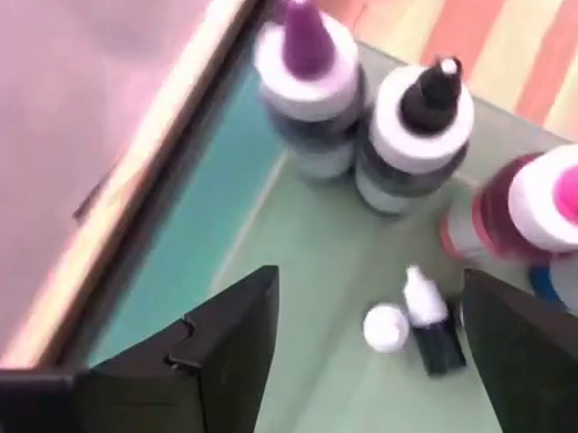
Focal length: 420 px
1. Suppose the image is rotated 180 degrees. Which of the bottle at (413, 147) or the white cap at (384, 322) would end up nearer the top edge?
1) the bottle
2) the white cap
2
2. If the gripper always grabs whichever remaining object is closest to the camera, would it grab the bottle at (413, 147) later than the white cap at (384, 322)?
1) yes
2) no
2
